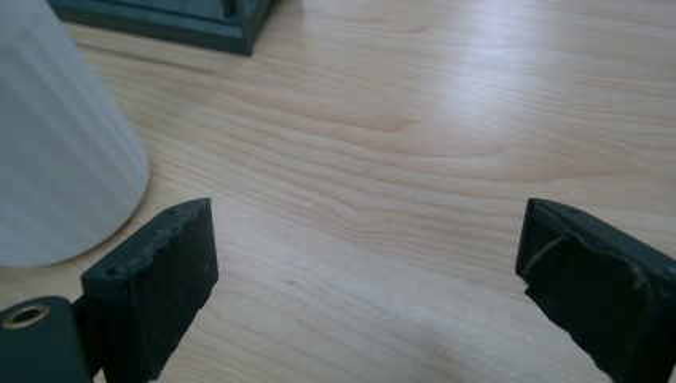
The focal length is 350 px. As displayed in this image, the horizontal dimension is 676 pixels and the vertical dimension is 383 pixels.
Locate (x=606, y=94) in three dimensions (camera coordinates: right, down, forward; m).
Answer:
(0.162, -0.058, 0.207)

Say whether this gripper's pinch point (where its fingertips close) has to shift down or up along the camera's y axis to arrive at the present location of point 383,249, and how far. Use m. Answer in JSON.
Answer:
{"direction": "down", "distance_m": 0.019}

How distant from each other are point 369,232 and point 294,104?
0.313 feet

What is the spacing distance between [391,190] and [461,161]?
0.04m

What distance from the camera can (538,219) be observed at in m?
0.08

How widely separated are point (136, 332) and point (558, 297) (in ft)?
0.28

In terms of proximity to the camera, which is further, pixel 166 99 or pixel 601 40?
pixel 601 40

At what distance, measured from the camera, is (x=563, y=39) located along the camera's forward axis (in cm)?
24.0

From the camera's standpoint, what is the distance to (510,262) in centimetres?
14.9

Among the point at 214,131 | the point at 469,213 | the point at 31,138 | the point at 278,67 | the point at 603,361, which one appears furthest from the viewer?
the point at 278,67

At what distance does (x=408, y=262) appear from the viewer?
0.15 m

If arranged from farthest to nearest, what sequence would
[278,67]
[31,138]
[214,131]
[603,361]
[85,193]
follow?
[278,67] → [214,131] → [85,193] → [31,138] → [603,361]

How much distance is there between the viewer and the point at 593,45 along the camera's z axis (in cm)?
23.6

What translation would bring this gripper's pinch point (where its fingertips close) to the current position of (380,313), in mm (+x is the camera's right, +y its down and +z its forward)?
(8, 42, 26)

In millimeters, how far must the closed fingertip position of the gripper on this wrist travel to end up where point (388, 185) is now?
64

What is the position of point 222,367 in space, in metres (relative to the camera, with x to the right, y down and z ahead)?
(-0.043, 0.066, 0.128)

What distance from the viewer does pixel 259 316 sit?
13.8 cm

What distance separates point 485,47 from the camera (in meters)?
0.24

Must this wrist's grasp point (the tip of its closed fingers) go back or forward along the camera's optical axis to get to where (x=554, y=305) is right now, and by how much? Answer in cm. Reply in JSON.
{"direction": "back", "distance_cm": 3.4}

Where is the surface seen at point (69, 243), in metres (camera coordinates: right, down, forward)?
(-0.112, 0.022, 0.143)

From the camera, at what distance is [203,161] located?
0.18m

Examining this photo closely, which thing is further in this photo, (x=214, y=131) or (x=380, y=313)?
(x=214, y=131)

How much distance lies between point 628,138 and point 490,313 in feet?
0.44

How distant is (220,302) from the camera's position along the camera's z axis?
0.14 m

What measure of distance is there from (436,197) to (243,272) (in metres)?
0.10

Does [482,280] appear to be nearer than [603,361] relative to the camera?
No
